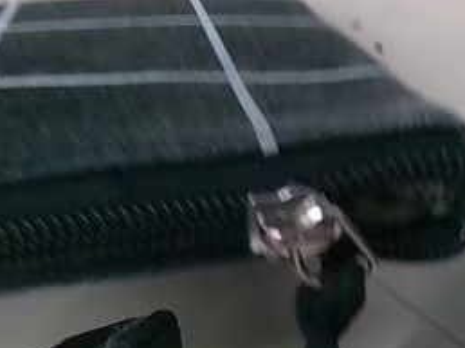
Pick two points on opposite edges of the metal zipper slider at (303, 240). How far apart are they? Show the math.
Actual size ≈ 1.1 cm
Opposite edges: (288, 266), (329, 200)
Size in the image = sqrt((329 - 288)^2 + (266 - 200)^2) = 78 px
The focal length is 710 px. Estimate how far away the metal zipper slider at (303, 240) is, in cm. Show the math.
Distance from the camera = focal length * actual size / size in the image = 710 * 1.1 / 78 = 10.0 cm
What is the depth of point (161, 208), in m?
0.091
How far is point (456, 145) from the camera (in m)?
0.101
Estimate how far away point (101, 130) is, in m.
0.100
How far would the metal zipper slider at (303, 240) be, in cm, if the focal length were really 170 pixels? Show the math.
Distance from the camera = focal length * actual size / size in the image = 170 * 1.1 / 78 = 2.4 cm
